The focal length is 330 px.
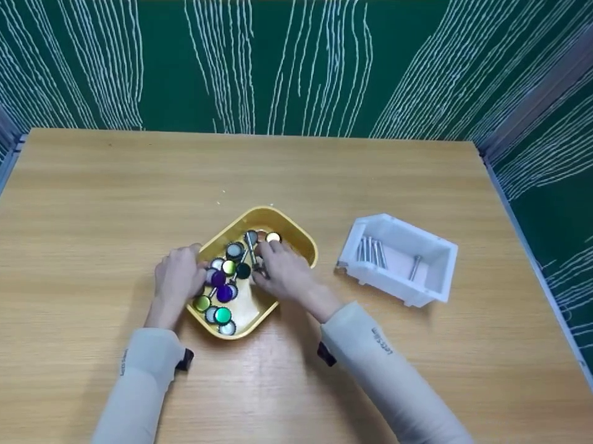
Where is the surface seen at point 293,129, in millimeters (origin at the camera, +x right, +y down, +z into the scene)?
(-8, -229, 813)

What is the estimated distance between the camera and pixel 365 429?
20.76 inches

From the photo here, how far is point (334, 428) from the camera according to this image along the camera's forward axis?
1.693 feet

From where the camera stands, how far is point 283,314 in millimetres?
584

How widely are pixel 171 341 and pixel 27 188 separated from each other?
0.49 meters

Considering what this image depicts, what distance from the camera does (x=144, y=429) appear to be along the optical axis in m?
0.38

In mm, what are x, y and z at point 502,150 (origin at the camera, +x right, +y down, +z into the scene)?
(516, -182, 907)

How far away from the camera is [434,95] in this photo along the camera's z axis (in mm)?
769

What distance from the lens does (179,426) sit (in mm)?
465

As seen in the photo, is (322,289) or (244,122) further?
(244,122)

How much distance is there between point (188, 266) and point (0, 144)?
0.63 metres

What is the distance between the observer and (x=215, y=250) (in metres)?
0.60

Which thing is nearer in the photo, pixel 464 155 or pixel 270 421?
pixel 270 421

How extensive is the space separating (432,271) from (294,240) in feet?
0.93

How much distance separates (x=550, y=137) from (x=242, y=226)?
70.1 cm

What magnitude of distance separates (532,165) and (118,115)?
3.162ft

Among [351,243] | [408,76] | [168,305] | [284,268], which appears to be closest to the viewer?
[168,305]

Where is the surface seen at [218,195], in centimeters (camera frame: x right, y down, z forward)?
(-17.1, -5.8, 69.6)

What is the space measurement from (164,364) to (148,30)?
1.848 feet

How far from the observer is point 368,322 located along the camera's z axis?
442mm

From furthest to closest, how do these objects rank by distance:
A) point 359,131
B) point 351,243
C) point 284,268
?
point 359,131 > point 351,243 > point 284,268

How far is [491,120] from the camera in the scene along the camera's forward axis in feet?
2.81

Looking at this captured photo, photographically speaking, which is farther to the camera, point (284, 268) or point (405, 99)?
point (405, 99)
